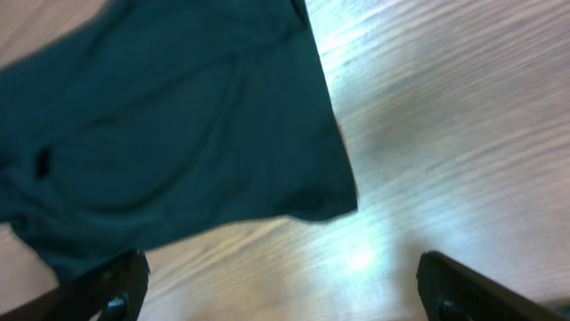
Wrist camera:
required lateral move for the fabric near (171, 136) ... Left
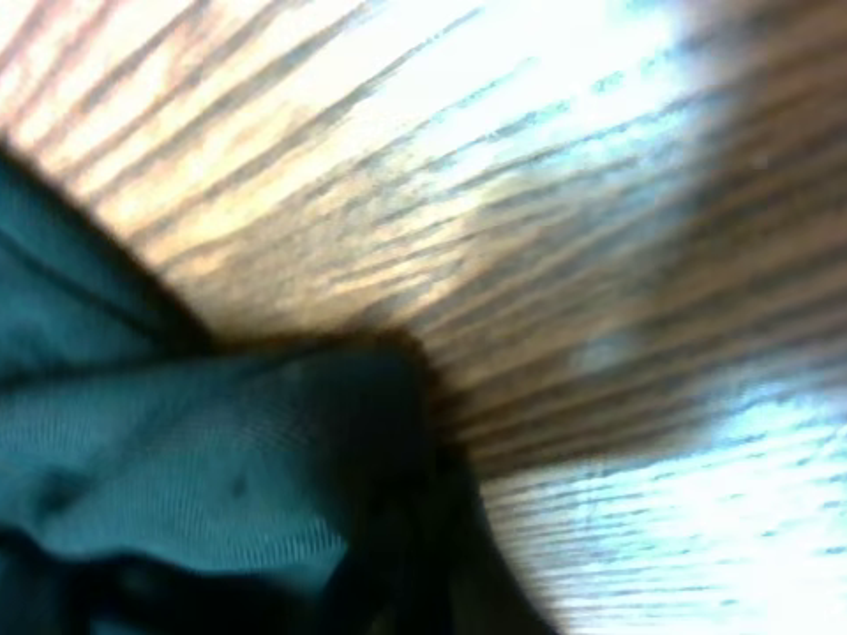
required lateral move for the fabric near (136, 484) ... Left
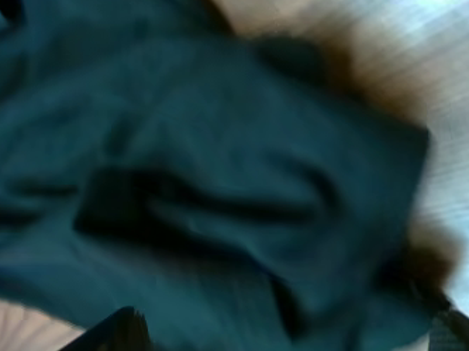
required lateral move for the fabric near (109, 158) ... Left
